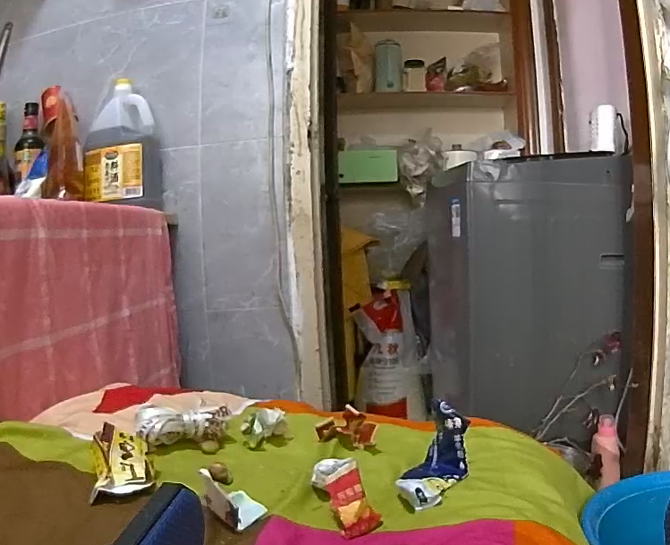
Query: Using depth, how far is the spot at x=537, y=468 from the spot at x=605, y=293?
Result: 1.02 m.
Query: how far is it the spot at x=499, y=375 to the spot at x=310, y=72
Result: 0.85 m.
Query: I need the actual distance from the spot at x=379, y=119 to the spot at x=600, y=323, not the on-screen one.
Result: 1.32 m.
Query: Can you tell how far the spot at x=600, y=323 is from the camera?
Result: 1.30 m.
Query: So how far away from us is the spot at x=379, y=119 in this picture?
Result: 2.25 m.
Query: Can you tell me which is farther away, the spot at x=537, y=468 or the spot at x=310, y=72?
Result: The spot at x=310, y=72.
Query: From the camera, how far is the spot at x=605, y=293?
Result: 1.30 m.
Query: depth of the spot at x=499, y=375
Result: 1.31 m.
